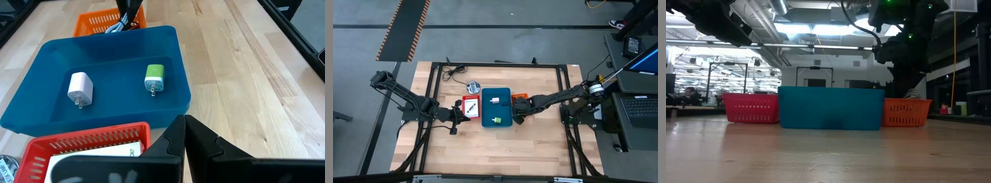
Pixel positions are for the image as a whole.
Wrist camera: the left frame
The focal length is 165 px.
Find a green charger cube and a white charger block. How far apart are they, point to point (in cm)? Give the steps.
Green charger cube: pixel (154, 78), depth: about 28.1 cm
White charger block: pixel (80, 89), depth: about 26.8 cm
Difference in the image plane: about 12.2 cm
Depth difference = 28.1 - 26.8 = 1.3 cm
Straight-line distance = sqrt(difference in the image plane^2 + depth difference^2) = sqrt(12.2^2 + 1.3^2) = 12.3 cm
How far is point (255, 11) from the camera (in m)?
0.445
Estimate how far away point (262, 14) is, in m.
0.435
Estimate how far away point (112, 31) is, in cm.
33.9
